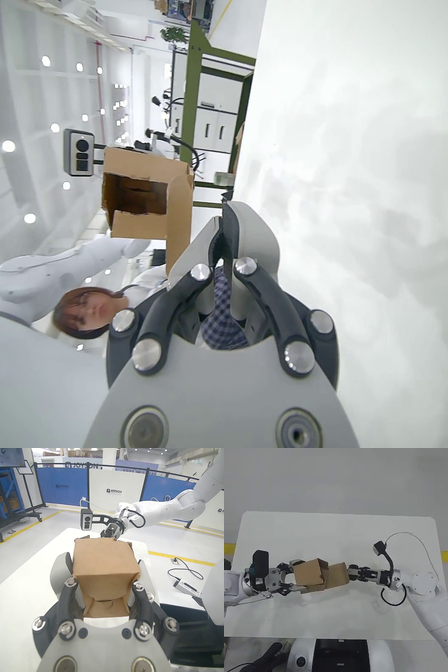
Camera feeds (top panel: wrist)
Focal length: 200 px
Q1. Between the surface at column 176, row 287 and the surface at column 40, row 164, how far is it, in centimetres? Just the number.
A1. 566.4

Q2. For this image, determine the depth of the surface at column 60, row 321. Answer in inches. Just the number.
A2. 26.5

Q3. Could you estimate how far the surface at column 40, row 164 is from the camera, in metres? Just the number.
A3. 4.068

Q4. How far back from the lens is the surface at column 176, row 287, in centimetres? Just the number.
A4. 8.1

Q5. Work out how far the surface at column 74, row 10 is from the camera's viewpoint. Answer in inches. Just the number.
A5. 134.4

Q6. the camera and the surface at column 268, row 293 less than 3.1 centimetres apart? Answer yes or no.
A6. No

